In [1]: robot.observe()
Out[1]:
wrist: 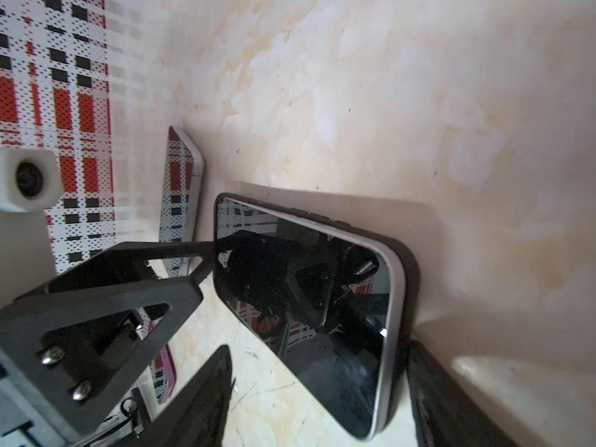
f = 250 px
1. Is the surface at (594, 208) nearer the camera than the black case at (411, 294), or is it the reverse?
Of the two, the surface at (594, 208) and the black case at (411, 294), the one nearest the camera is the surface at (594, 208).
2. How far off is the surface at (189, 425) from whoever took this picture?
The surface at (189, 425) appears at a camera distance of 6.7 centimeters.
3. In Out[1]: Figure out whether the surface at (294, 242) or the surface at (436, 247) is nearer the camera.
Of the surface at (436, 247) and the surface at (294, 242), the one in front from the camera's view is the surface at (436, 247).
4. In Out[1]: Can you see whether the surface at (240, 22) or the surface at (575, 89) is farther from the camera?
Depth comparison of the surface at (240, 22) and the surface at (575, 89): the farther is the surface at (240, 22).
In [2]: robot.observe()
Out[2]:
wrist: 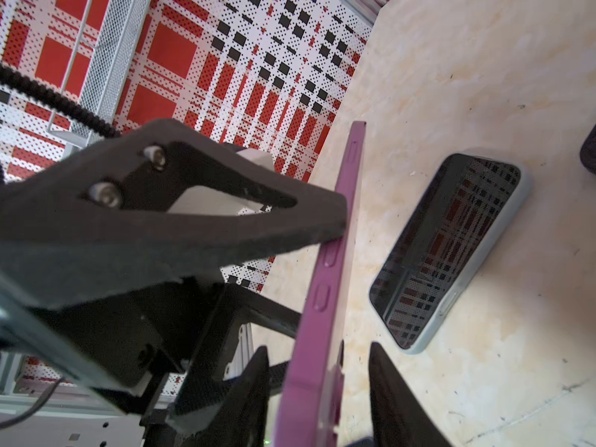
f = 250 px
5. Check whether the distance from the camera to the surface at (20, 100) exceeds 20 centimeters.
Yes.
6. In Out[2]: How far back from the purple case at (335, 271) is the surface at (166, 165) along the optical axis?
The distance from the camera to the surface at (166, 165) minus the distance to the purple case at (335, 271) comes out to 2.1 centimeters.
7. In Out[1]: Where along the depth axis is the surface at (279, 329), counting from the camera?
The estimated depth of the surface at (279, 329) from the camera is 13.4 centimeters.
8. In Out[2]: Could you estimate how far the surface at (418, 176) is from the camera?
The surface at (418, 176) lies at roughly 24.6 centimeters from the camera.
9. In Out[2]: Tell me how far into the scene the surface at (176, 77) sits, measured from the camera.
From the lens, the surface at (176, 77) is about 51.1 centimeters away.
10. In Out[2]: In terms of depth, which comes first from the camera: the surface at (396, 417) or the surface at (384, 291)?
Between the surface at (396, 417) and the surface at (384, 291), the one closer to the camera is the surface at (396, 417).
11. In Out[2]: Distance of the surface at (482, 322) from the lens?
In camera coordinates, the surface at (482, 322) has a depth of 15.3 centimeters.
